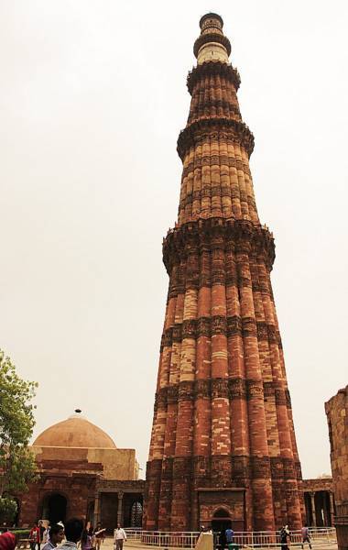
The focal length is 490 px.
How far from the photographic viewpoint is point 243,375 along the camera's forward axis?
24.7 meters

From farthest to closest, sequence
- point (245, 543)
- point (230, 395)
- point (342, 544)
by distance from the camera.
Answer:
point (230, 395), point (245, 543), point (342, 544)

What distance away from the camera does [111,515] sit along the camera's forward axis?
33.6 meters

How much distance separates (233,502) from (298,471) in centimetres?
522

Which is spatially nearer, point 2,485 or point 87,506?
point 2,485

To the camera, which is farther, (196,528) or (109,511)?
(109,511)

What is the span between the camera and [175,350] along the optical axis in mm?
26625

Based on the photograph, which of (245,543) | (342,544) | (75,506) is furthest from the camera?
(75,506)

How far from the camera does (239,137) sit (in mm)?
35469

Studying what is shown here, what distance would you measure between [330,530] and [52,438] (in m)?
23.6

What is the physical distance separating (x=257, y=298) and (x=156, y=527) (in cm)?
1301

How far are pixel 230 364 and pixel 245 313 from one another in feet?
10.6

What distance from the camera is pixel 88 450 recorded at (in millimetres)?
38062

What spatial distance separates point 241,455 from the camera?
22.3 meters

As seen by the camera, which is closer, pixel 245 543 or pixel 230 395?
pixel 245 543

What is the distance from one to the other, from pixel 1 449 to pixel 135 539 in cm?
826

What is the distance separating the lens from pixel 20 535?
79.5ft

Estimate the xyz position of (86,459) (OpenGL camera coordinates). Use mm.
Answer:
(-6751, -14245, -37500)

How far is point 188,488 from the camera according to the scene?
22.3 meters

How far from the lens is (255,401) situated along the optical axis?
24031 mm

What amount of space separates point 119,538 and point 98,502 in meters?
18.0

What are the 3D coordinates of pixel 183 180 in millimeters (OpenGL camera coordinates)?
(691, 6811, -34906)

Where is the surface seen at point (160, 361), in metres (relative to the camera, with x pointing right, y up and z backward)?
(-0.76, -4.95, -27.81)
